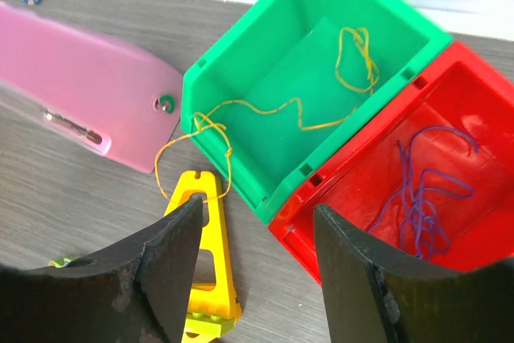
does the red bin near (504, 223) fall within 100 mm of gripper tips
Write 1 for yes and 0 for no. 0
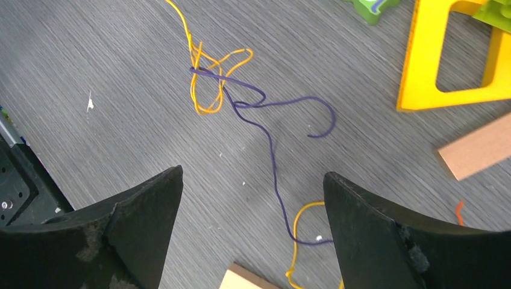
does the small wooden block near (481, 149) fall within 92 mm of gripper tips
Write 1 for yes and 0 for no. 0
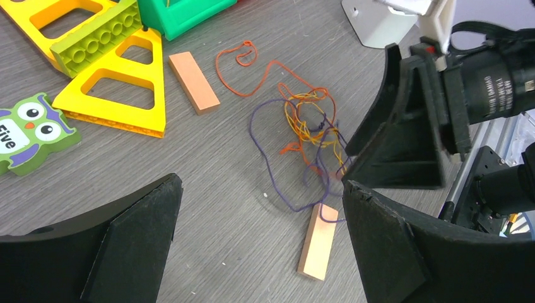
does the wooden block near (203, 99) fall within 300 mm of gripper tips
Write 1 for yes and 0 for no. 1
